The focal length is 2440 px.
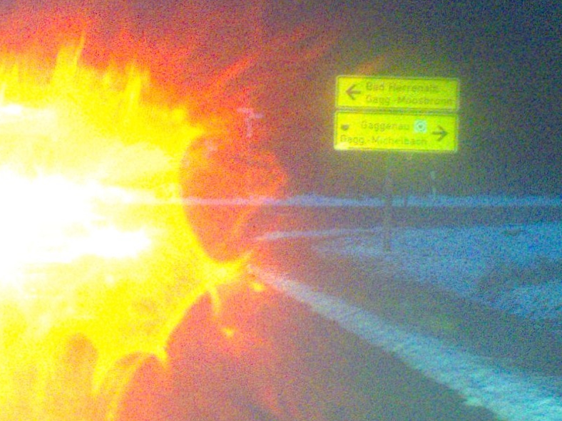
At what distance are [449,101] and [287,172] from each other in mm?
3160

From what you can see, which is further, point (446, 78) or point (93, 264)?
point (446, 78)

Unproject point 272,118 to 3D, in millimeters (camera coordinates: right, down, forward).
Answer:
(-168, -1642, 44051)

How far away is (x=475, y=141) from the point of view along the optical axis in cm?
4386

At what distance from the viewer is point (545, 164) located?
43.7 metres

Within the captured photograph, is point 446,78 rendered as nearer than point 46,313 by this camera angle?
No

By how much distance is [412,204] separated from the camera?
144 feet

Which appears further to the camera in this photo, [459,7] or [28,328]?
[459,7]

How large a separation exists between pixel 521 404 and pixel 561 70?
26.7 m

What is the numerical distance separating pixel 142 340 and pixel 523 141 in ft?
69.3

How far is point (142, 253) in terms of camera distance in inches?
927

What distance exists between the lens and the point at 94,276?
76.8 feet

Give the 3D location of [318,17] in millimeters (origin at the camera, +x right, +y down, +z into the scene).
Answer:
(667, -3438, 43908)

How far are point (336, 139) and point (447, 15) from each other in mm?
2940

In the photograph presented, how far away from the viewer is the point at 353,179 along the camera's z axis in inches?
1735

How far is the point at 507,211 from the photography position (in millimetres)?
43868

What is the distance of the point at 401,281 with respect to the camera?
144ft

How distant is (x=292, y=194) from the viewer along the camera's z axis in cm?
4412

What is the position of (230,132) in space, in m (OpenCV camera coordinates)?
(-0.92, -1.40, 43.95)

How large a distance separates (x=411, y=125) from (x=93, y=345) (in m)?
21.3

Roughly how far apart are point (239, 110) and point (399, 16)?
3.32 meters
